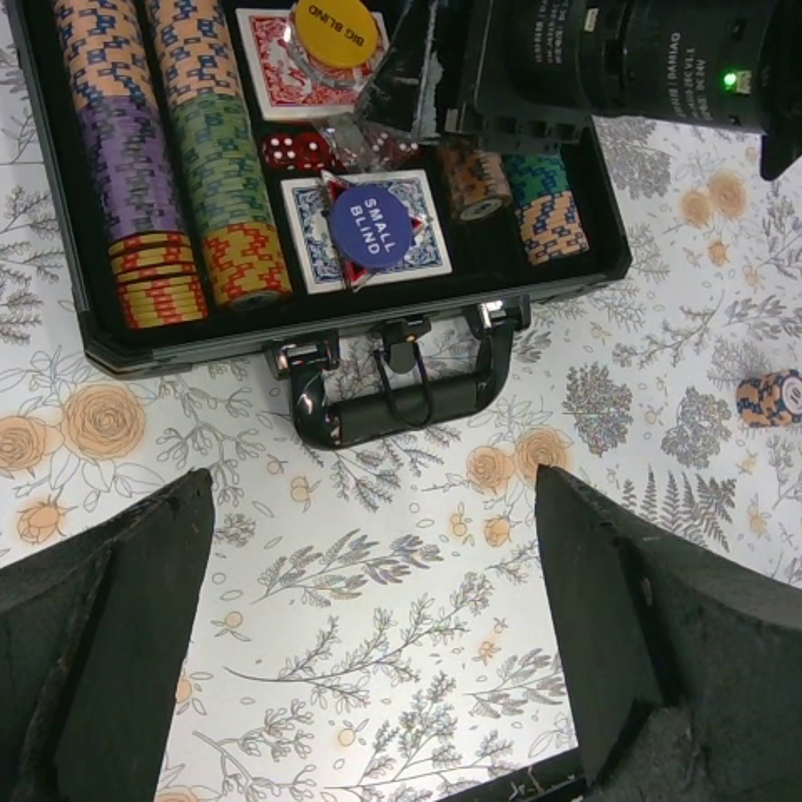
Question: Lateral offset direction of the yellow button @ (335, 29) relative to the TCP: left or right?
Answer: Should be left.

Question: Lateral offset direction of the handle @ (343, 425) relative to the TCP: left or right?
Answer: Should be left.

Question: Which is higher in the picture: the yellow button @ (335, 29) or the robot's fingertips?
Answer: The yellow button @ (335, 29) is higher in the picture.

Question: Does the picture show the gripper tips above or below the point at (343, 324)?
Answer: In the picture, the gripper tips are below the point at (343, 324).

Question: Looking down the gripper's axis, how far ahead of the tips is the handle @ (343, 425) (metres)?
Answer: 0.137 m.

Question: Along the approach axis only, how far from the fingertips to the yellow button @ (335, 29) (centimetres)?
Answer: 31.5 cm forward.

